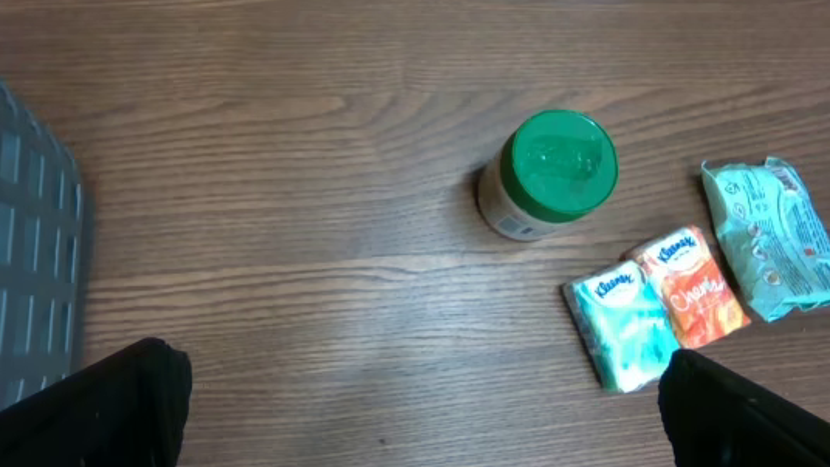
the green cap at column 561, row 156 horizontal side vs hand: right
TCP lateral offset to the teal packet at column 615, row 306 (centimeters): 13 to the right
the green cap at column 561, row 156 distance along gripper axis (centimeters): 20
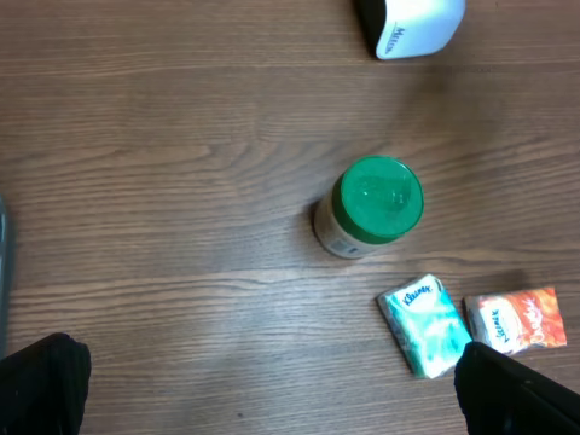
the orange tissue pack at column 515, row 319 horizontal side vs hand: right
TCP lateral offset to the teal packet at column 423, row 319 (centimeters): 13 to the right
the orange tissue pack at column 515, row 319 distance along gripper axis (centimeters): 19
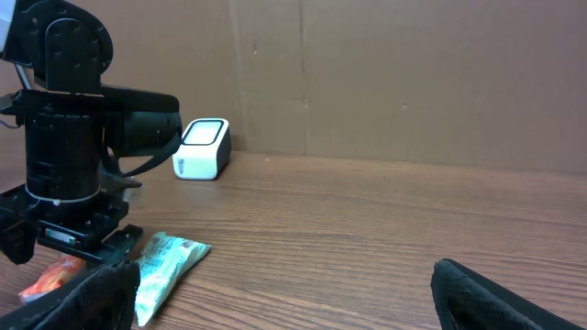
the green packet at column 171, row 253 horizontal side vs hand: left
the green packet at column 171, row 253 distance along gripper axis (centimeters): 20
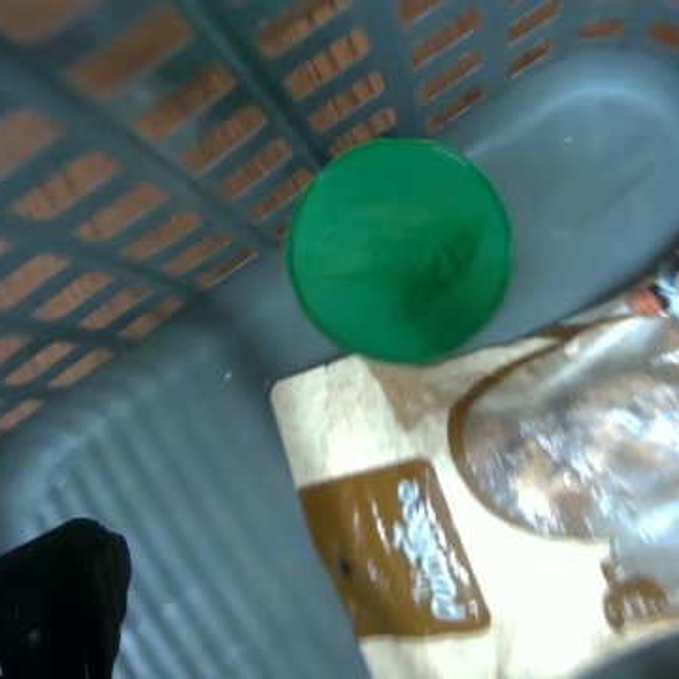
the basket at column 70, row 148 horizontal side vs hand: left
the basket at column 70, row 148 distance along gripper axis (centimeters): 7
